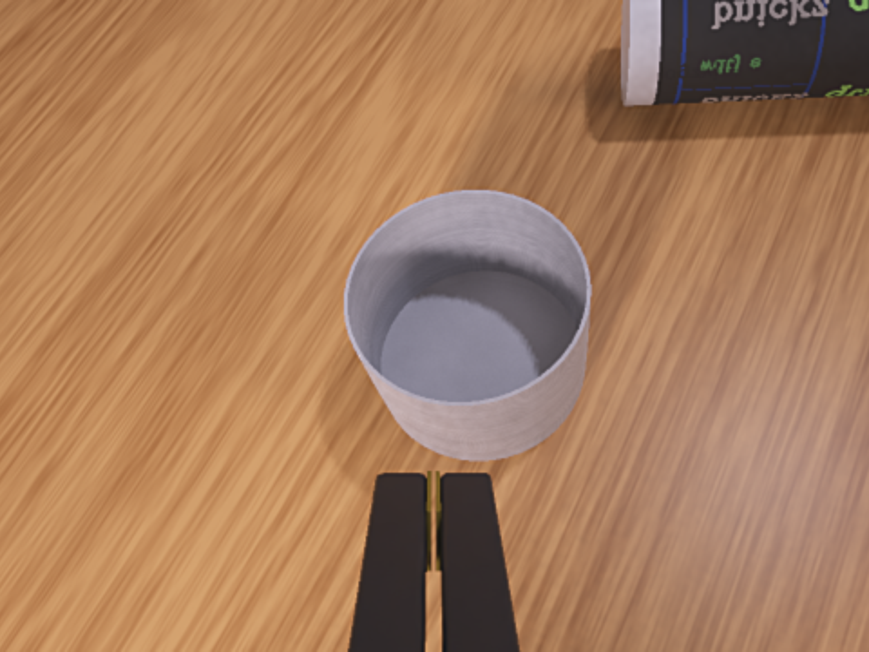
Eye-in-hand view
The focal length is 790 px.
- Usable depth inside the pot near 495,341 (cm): 6.6
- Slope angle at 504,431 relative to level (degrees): 89
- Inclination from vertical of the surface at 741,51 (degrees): 28
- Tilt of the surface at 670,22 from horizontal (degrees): 36
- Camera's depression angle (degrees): 61
